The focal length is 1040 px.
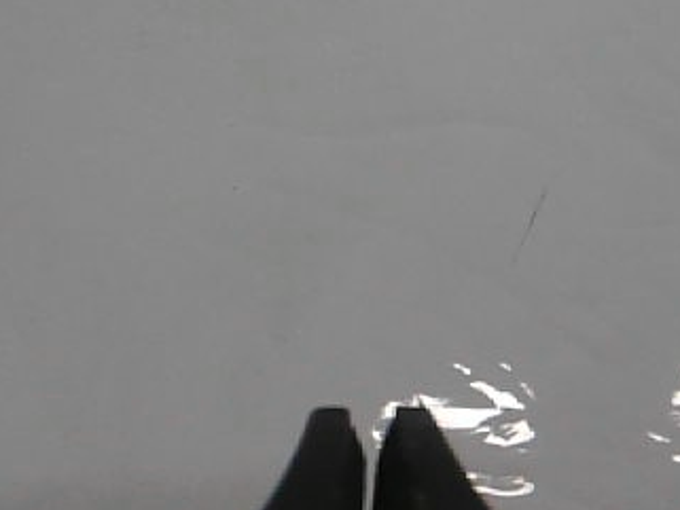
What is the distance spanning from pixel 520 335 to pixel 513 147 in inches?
1.56

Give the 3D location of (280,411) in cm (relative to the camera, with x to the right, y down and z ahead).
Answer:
(-1.2, 3.1, 21.0)

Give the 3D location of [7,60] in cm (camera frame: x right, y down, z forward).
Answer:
(-7.1, -4.2, 22.5)

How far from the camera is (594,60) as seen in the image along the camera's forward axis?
0.728 ft

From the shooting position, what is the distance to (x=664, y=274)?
0.21 m

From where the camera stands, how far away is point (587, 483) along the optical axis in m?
0.21

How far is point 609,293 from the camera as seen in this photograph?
8.37 inches

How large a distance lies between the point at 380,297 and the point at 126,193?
57 mm

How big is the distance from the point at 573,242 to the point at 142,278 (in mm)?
89

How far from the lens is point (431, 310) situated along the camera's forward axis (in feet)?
0.70

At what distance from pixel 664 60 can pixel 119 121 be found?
0.385 feet

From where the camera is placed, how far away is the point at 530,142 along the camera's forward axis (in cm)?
21.9

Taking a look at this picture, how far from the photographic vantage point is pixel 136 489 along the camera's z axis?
0.682 ft

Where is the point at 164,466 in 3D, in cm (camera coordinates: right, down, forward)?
(-3.4, 4.1, 20.9)

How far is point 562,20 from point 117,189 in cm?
10.2

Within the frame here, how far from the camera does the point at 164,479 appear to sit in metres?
0.21

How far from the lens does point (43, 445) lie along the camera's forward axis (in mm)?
210

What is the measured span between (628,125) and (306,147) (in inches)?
2.70
